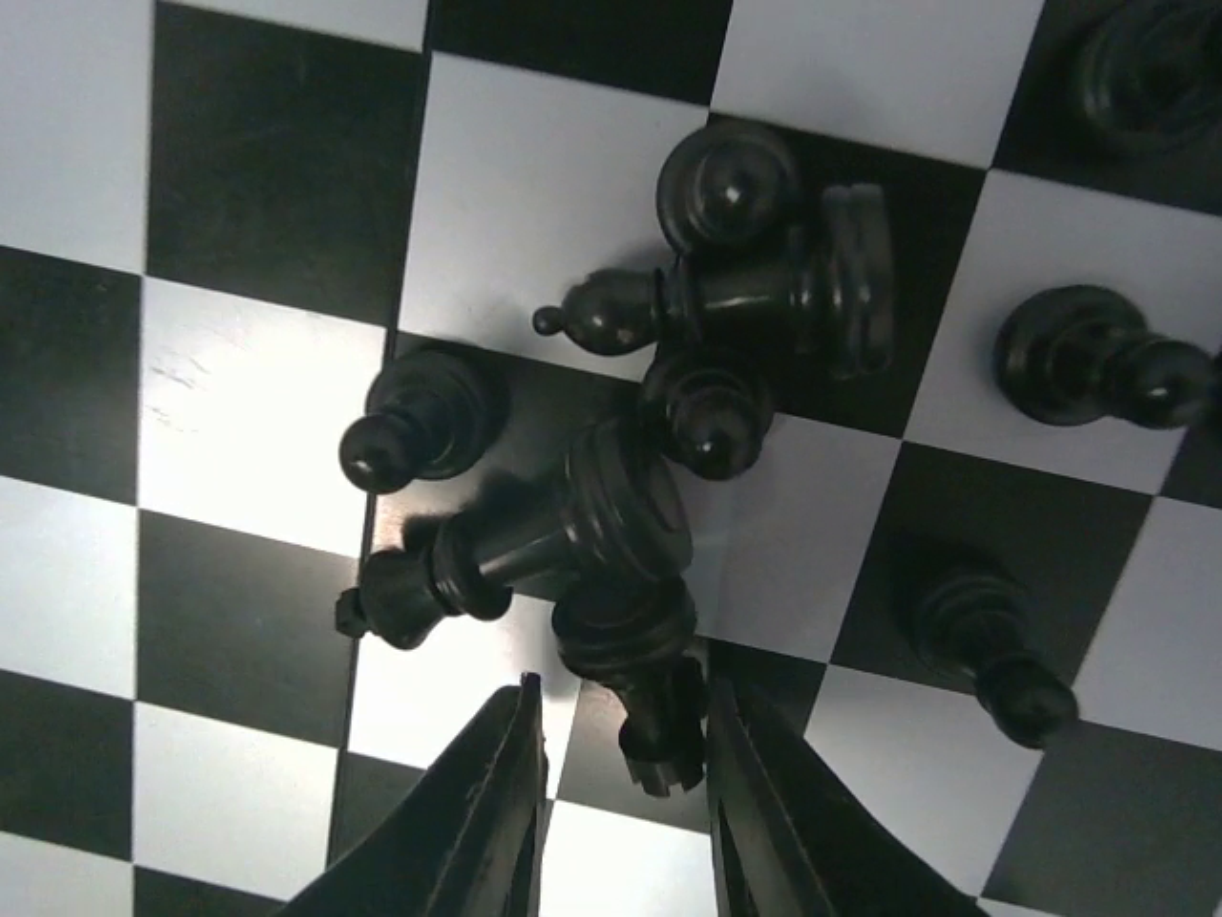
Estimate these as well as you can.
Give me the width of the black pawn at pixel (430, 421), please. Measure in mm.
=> Approximately 15 millimeters
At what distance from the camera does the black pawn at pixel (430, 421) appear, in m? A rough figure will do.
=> Approximately 0.08 meters
